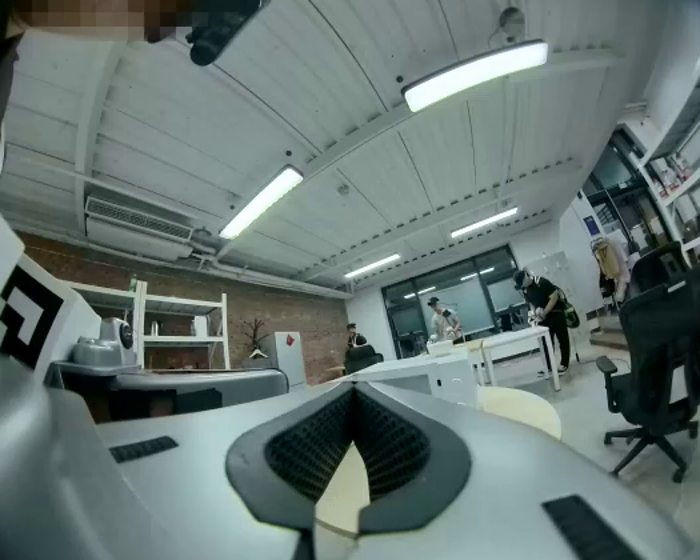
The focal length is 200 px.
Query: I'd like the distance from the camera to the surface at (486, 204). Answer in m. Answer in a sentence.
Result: The distance from the camera to the surface at (486, 204) comes out to 2.70 m.
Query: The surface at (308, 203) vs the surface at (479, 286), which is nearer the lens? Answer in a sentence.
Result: Of the surface at (479, 286) and the surface at (308, 203), the one nearer the lens is the surface at (308, 203).
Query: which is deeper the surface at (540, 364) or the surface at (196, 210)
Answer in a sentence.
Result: Between the surface at (540, 364) and the surface at (196, 210), the greater distance from the camera belongs to the surface at (540, 364).
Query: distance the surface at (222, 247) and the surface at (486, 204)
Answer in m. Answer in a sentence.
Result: In the real scene, the surface at (222, 247) and the surface at (486, 204) are separated by 4.16 m, point to point.
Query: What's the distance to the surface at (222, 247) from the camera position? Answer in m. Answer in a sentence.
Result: From where the picture was taken, the surface at (222, 247) is about 2.84 m away.
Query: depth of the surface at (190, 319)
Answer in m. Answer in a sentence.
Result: The surface at (190, 319) sits 2.43 m from the camera.
